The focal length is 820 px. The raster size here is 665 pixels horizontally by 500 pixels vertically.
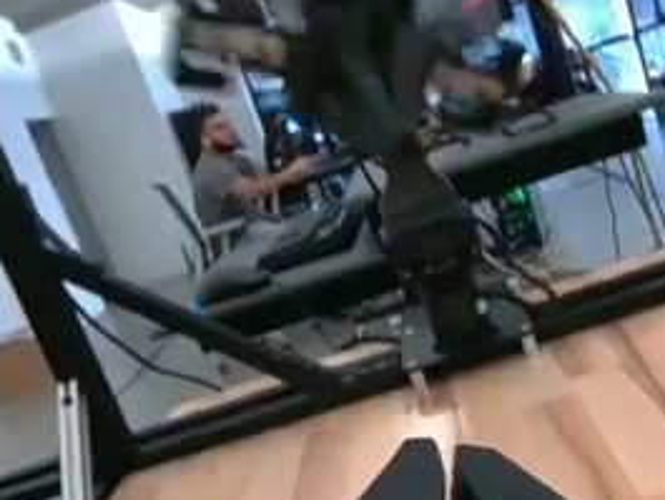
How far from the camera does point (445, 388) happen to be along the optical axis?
735 millimetres

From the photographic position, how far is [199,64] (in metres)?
0.417

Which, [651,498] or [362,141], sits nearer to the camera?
[362,141]

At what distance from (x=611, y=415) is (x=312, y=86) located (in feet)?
1.069

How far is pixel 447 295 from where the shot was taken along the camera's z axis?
764mm

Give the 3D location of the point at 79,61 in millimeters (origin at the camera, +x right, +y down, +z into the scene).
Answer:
(-1380, -1021, 4695)

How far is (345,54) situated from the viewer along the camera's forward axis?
398 mm

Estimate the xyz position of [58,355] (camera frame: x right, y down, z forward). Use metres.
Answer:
(-0.258, 0.101, 0.786)

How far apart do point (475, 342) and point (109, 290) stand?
34.4cm

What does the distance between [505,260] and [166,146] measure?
13.403ft

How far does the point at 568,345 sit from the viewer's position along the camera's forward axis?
2.389 ft

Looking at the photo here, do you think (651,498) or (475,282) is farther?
(475,282)

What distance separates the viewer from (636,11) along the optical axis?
441.1cm

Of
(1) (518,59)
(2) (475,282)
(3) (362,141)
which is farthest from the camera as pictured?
(2) (475,282)

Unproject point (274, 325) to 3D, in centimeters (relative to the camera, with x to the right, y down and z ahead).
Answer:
(-8.1, 11.0, 118.3)

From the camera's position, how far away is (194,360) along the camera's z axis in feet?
3.005

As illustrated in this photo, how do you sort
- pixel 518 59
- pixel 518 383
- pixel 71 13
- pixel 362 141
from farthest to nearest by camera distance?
pixel 71 13
pixel 518 383
pixel 518 59
pixel 362 141

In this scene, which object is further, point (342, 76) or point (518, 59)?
point (518, 59)

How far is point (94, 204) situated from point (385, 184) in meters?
4.213

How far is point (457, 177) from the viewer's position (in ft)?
3.727

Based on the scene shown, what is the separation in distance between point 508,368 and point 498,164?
47.6 cm

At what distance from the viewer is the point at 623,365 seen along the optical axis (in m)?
0.640

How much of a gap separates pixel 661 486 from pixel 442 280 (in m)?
0.336
